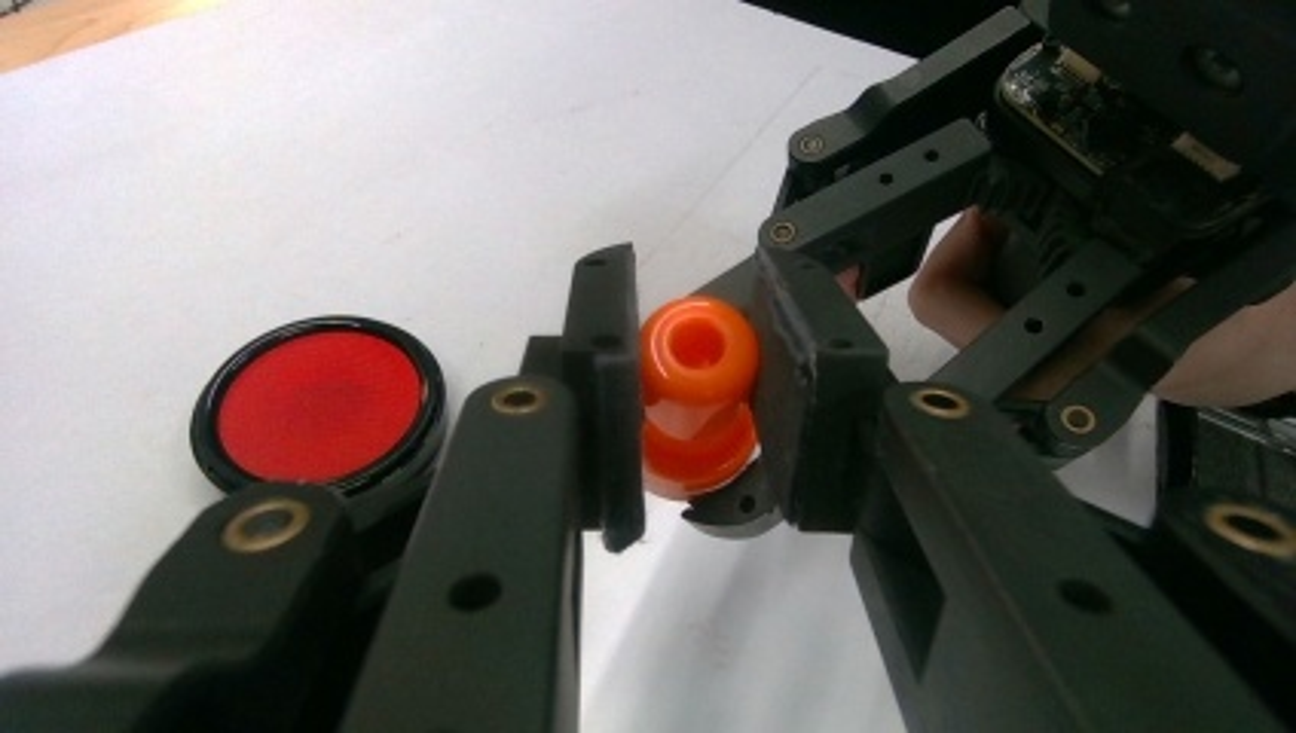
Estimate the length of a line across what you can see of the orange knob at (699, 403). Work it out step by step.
Real size ≈ 3.4 cm
Endpoints: (697, 297), (702, 492)
Apparent size = √((702 − 697)² + (492 − 297)²) = 195 px
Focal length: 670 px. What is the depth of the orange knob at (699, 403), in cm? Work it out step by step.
Distance = focal length × real size ÷ apparent size = 670 × 3.4 ÷ 195 = 11.7 cm
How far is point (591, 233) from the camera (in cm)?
27.6
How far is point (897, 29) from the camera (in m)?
0.471
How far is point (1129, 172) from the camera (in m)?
0.116
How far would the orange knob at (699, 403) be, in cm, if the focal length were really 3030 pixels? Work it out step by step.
Distance = focal length × real size ÷ apparent size = 3030 × 3.4 ÷ 195 = 52.8 cm
